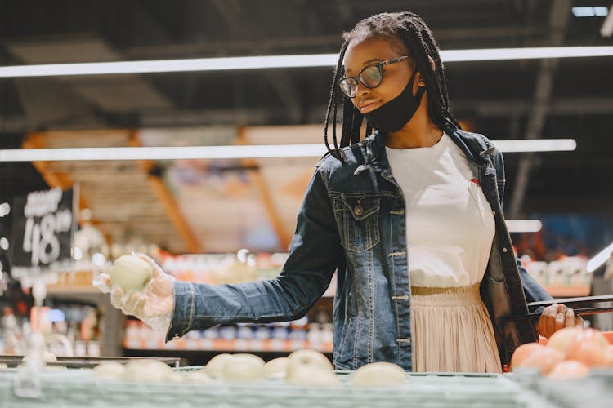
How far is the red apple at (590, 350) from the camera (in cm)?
113.3
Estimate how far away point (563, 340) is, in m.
1.231
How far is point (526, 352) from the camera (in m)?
1.237
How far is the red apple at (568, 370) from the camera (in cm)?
102.1
